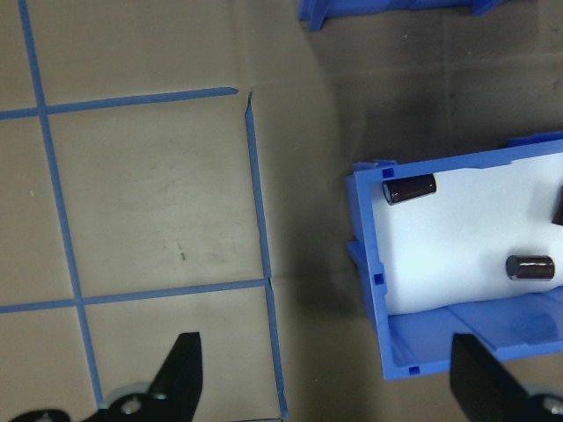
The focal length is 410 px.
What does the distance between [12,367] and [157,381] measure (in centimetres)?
55.1

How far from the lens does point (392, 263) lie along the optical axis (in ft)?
1.59

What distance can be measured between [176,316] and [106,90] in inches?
11.33

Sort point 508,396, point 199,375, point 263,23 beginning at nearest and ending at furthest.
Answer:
point 508,396 < point 199,375 < point 263,23

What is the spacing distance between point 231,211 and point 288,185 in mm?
77

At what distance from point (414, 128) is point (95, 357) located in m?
0.50

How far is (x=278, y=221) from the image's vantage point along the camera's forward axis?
50.3 centimetres

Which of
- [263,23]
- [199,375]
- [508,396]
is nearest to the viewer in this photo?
[508,396]

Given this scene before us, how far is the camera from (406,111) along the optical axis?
0.48 metres

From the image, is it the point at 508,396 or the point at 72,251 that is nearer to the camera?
the point at 508,396

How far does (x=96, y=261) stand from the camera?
0.51m

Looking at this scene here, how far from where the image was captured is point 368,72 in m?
0.48

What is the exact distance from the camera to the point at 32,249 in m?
0.51

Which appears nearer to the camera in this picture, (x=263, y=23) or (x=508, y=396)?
(x=508, y=396)

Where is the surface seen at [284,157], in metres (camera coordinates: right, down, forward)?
(-0.001, -0.065, 0.491)

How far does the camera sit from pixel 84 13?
0.47 m

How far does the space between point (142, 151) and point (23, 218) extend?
17.2cm

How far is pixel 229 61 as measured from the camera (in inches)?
18.66

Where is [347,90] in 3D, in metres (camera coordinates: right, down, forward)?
(0.073, -0.143, 0.479)

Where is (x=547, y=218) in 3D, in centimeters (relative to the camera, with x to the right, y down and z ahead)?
(30.8, 0.8, 47.6)

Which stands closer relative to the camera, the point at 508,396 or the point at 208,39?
the point at 508,396

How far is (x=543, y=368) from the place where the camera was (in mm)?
531

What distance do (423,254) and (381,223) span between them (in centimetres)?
6.4
